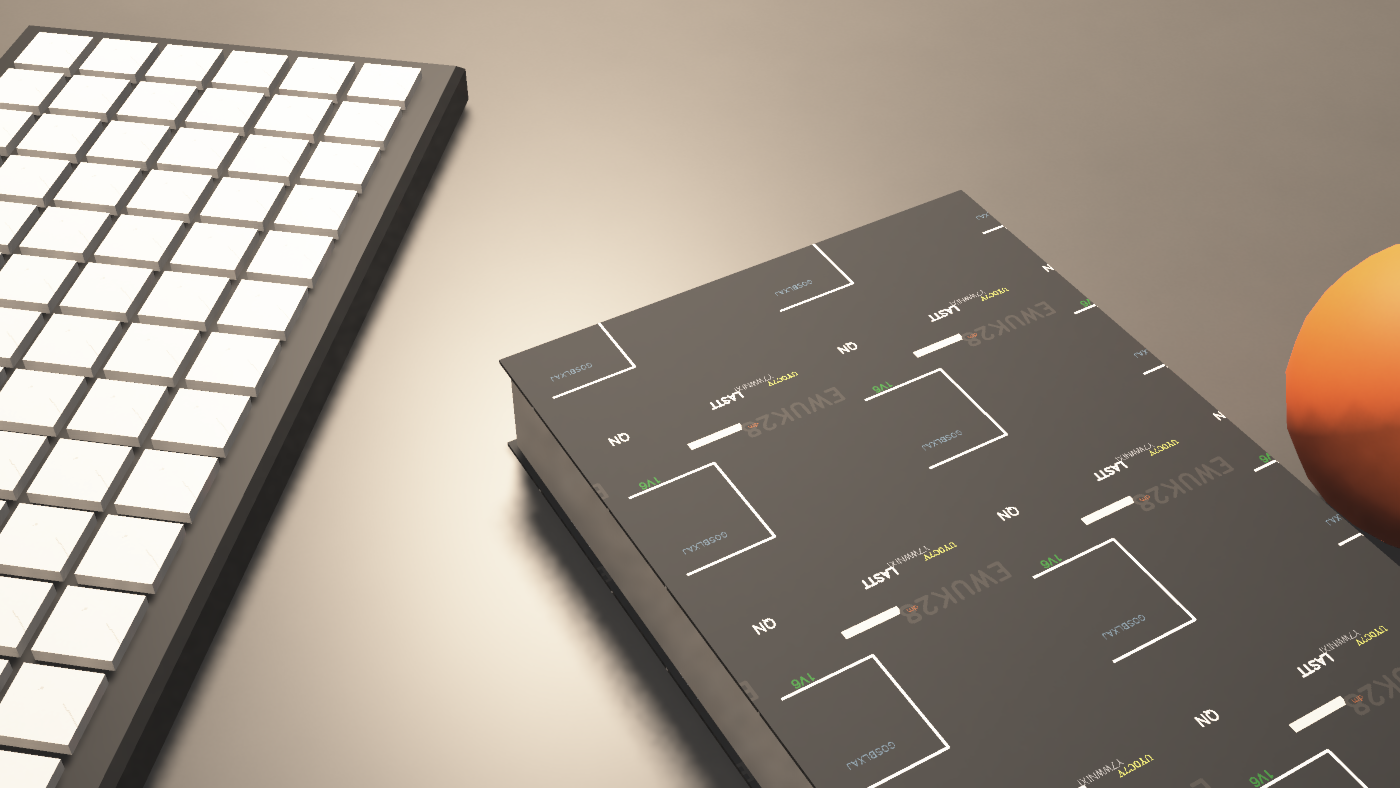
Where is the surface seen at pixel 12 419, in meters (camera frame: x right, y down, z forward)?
(-0.147, 0.005, 0.363)

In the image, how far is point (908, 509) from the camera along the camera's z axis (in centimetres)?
33.3

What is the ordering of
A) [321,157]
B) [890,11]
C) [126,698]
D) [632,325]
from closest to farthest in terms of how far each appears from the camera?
[126,698] → [632,325] → [321,157] → [890,11]

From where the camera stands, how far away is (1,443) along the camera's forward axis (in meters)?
0.36

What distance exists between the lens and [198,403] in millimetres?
367

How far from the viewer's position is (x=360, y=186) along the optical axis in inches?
16.78

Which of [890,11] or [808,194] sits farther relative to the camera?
[890,11]

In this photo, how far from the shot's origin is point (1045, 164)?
18.20 inches

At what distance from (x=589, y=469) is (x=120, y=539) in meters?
0.09

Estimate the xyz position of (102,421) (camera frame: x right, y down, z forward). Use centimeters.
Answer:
(-12.8, 0.6, 36.3)

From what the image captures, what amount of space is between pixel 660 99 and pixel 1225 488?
214mm

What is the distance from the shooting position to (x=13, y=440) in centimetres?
35.8

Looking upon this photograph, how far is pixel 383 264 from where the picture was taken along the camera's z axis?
16.55 inches

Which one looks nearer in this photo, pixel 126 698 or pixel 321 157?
pixel 126 698

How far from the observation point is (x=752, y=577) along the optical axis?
0.32m

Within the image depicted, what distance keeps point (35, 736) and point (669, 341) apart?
149 millimetres

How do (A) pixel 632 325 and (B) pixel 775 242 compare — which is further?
(B) pixel 775 242

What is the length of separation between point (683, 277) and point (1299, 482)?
0.16 m

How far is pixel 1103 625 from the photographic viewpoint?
312 millimetres

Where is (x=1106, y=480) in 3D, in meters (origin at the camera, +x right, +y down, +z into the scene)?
(0.081, 0.017, 0.339)

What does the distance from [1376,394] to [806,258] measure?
127mm

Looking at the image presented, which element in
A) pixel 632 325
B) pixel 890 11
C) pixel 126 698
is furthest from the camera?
pixel 890 11

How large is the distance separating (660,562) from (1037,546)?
0.07 m
